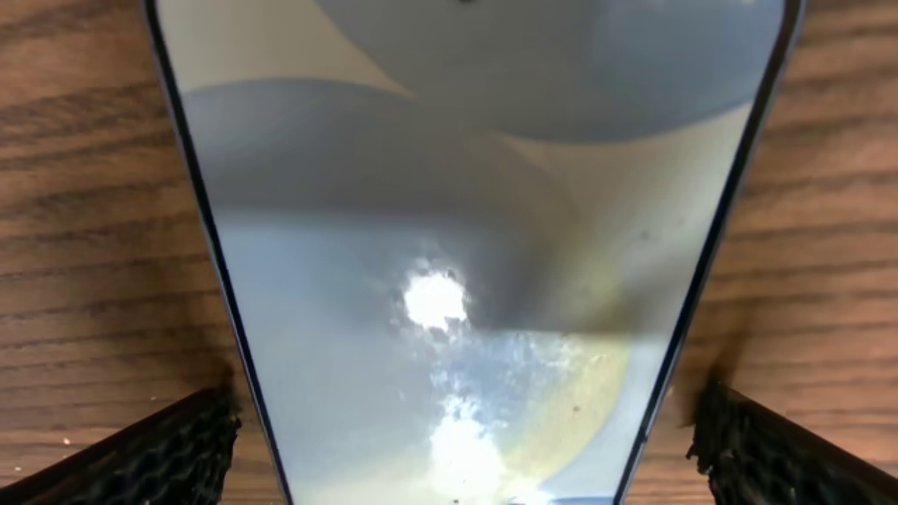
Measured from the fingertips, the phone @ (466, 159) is 5.6 cm away.
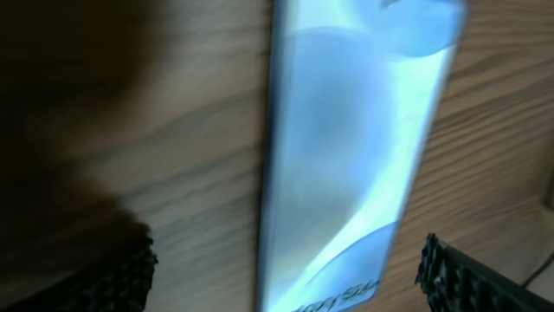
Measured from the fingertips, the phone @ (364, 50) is 7.5 cm away.
